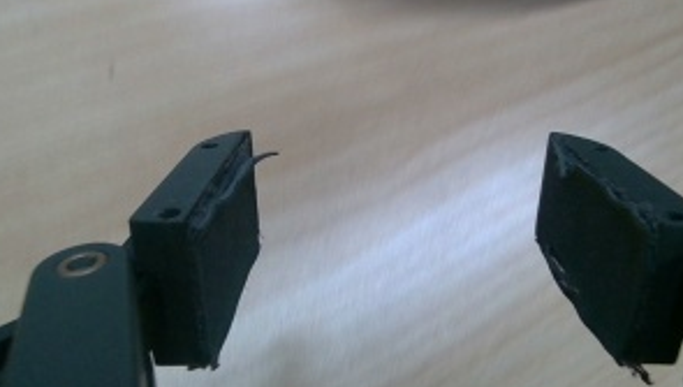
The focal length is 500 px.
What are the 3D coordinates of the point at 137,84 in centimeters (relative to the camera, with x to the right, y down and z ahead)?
(-7.6, -4.1, 19.2)

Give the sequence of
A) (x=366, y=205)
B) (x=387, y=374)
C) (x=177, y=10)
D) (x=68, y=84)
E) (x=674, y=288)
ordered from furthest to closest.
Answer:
(x=177, y=10)
(x=68, y=84)
(x=366, y=205)
(x=387, y=374)
(x=674, y=288)

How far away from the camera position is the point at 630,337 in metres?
0.074

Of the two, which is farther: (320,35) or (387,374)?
(320,35)

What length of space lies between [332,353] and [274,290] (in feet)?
0.083

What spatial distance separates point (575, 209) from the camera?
0.291ft

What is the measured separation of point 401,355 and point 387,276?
0.024 meters

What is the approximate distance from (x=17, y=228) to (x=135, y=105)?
0.184ft

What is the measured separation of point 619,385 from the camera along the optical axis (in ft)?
0.466

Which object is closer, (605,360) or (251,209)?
(251,209)

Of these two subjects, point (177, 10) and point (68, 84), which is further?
point (177, 10)

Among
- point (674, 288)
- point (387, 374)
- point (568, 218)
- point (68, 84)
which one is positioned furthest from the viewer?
point (68, 84)

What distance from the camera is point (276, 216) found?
0.166 meters

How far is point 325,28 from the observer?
8.28 inches

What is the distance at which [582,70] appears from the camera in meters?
0.205

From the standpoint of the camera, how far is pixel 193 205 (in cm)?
7.7

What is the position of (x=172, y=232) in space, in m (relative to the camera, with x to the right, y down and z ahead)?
(-0.024, 0.006, 0.074)

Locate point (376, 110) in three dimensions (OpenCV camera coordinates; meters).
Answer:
(0.013, -0.032, 0.189)

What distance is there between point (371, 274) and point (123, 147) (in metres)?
0.096

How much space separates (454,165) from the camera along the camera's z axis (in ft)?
0.584

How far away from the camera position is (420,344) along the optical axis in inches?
5.77

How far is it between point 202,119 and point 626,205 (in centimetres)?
14.7
